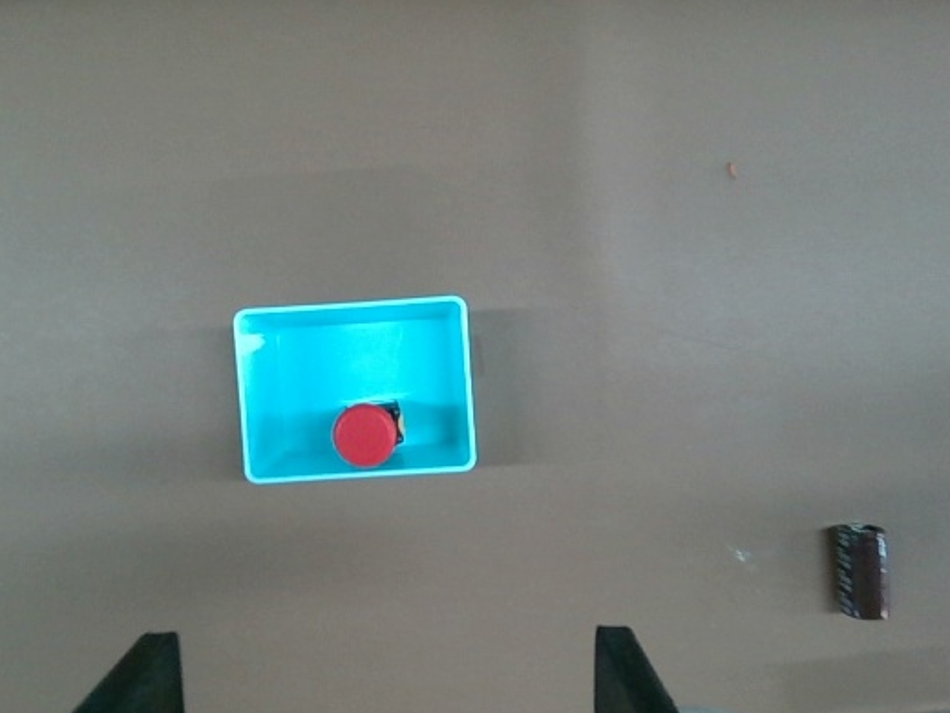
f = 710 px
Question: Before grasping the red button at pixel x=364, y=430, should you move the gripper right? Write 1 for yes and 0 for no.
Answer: 0

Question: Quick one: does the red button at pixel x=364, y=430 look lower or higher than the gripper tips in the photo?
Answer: higher

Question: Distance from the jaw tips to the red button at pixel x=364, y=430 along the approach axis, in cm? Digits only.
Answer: 26.4

